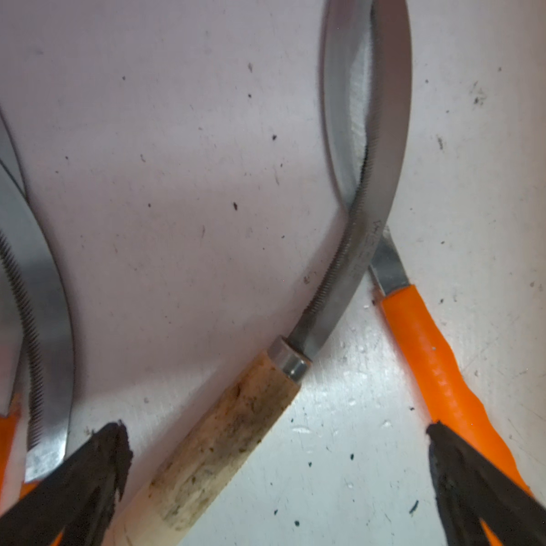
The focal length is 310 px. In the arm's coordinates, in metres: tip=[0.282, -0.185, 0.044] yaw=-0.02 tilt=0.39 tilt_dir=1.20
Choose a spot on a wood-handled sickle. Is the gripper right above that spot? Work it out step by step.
Wood-handled sickle: at (225, 434)
Where the gripper would land: (264, 414)
Gap right in the picture ≈ -0.014 m
Gap up in the picture ≈ -0.006 m
Picture right, in the arm's axes = (cos(yaw), sin(yaw)) = (cos(-0.02), sin(-0.02)) = (1.000, -0.020)
Picture up, in the arm's axes = (-sin(yaw), cos(yaw)) = (0.020, 1.000)
Move = gap right * picture right + gap up * picture up = -0.014 * (1.000, -0.020) + (-0.006) * (0.020, 1.000) = (-0.014, -0.006) m
Goal = tip + move = (0.282, -0.185) + (-0.014, -0.006) = (0.268, -0.191) m
Distance to move = sqrt((-0.014)^2 + (-0.006)^2) = 0.015 m
Lined up (within 0.02 m)? 0.015 < 0.02, so yes
